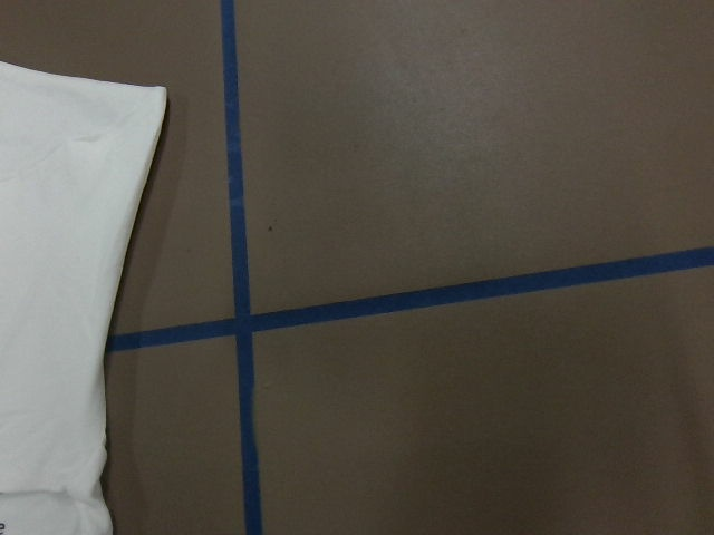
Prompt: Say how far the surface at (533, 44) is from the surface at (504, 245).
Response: Looks like 12.9 cm.

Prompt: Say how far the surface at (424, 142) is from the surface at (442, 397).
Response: Looks like 15.1 cm.

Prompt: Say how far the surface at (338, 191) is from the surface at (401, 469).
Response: Looks like 16.4 cm.

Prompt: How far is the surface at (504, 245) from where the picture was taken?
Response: The camera is 29.3 cm from the surface at (504, 245).

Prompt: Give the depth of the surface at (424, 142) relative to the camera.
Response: Close to 31.4 cm.

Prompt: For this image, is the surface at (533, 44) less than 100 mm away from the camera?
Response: No

